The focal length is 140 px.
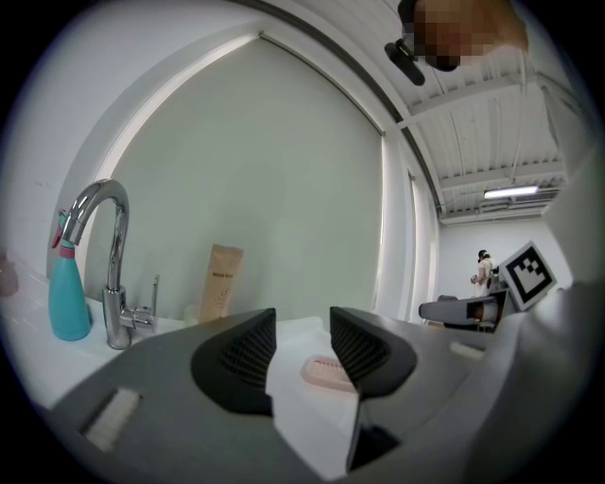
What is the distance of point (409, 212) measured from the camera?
1041mm

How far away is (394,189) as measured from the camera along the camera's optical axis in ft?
3.555

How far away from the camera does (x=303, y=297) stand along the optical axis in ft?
1.897

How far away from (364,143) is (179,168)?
125.3cm

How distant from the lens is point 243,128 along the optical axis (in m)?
0.447

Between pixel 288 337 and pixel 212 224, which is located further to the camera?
pixel 212 224

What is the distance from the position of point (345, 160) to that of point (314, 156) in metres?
0.273

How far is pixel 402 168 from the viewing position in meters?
1.064

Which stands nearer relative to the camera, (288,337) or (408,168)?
(288,337)

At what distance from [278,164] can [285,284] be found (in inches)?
18.78

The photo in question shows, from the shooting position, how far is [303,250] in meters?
0.592

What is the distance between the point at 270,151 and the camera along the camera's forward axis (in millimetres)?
517

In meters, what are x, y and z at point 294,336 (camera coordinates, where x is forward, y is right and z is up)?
(0.342, -0.025, -0.255)

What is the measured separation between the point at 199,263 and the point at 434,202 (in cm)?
315.2

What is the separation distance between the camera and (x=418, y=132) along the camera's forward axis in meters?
1.160

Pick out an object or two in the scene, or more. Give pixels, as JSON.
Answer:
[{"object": "soap dish", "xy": [327, 371]}]

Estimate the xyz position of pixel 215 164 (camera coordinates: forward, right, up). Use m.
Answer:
(0.395, -0.294, 0.258)

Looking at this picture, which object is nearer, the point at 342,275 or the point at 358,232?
the point at 342,275
